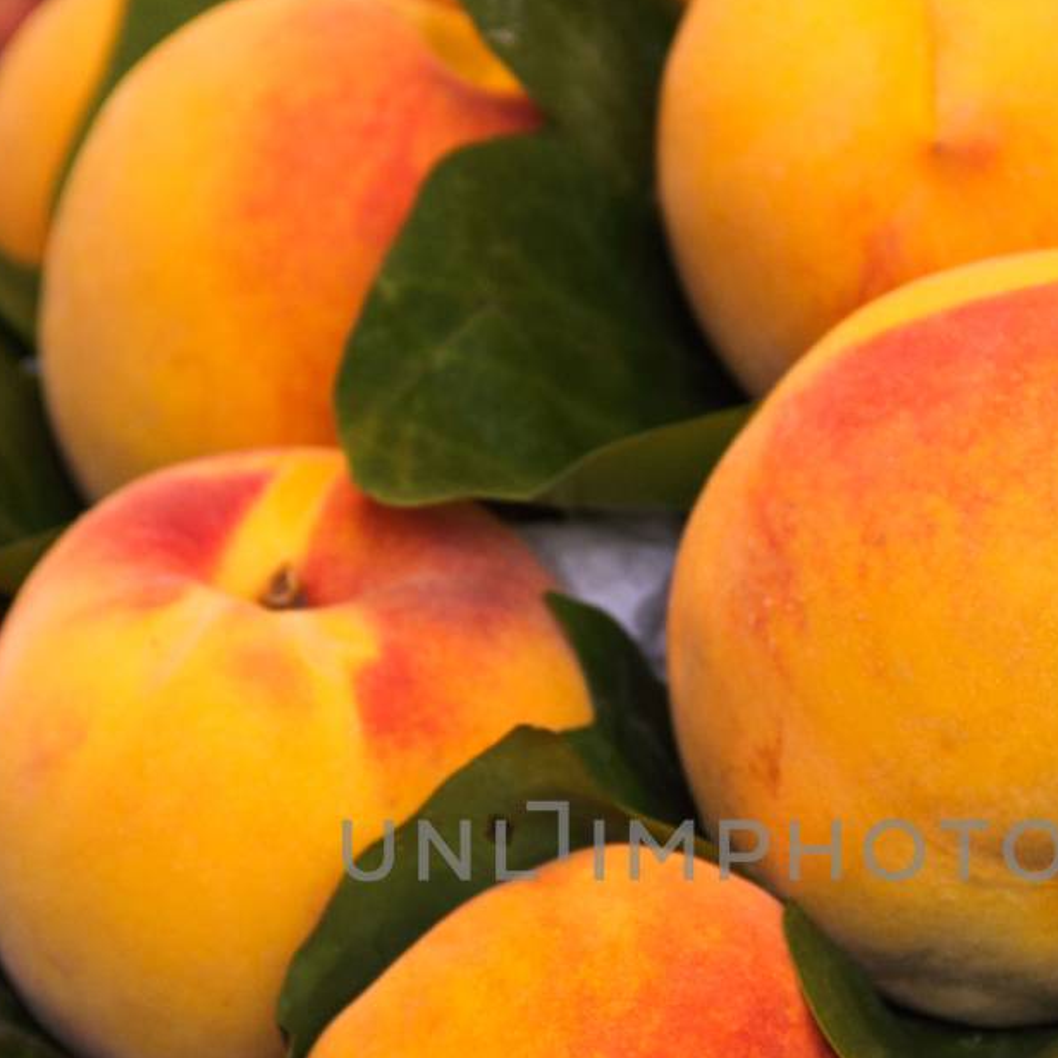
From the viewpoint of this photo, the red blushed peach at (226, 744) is 0.430 meters away.
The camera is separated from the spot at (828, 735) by 0.410 meters.
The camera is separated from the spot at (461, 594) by 0.452 meters.
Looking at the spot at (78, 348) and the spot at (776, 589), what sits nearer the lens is the spot at (776, 589).
